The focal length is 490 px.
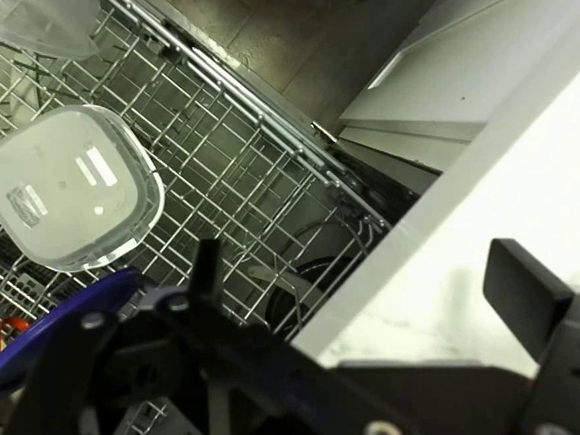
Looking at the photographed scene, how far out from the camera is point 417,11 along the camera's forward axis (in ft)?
3.56

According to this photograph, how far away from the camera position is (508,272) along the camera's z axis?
0.493 feet

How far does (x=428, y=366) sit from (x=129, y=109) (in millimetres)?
507

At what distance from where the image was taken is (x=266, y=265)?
0.59m

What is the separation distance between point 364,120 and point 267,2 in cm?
53.8

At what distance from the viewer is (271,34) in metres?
1.08

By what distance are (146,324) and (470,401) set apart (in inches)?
2.80

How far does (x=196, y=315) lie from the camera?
0.367ft

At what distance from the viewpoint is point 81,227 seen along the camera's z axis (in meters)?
0.46

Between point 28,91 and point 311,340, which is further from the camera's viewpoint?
point 28,91

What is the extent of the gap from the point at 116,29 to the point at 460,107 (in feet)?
1.24

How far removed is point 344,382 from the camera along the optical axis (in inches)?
3.22

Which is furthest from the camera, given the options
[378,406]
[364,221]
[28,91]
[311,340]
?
[28,91]

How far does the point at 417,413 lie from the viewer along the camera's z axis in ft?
0.28

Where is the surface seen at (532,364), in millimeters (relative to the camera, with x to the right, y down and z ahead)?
(95, 58, 196)

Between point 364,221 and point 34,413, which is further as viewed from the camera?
point 364,221

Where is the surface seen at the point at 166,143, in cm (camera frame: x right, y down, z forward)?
(-14.6, -8.7, 56.7)

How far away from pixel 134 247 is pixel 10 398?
0.26 m

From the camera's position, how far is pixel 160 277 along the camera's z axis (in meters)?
0.57

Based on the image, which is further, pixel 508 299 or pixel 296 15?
pixel 296 15

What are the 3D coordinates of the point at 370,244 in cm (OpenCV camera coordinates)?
(7.8, 2.6, 47.9)

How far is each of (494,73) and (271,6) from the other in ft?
2.77

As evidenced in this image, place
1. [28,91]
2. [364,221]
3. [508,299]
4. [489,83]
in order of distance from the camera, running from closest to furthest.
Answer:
[508,299] < [489,83] < [364,221] < [28,91]
